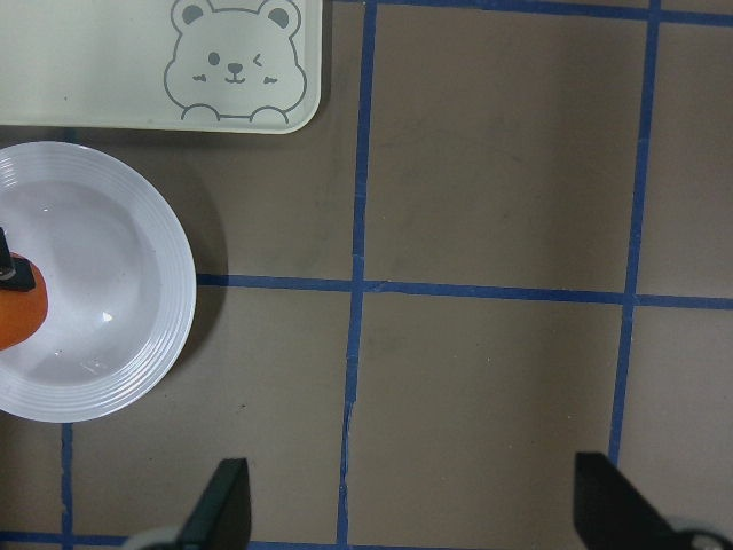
Direction to move the gripper sideways, toward the white round plate at (105, 241): left.
camera-frame move from the orange at (24, 309) to the white round plate at (105, 241): 0.5 centimetres right, 5.0 centimetres up and 9.7 centimetres forward
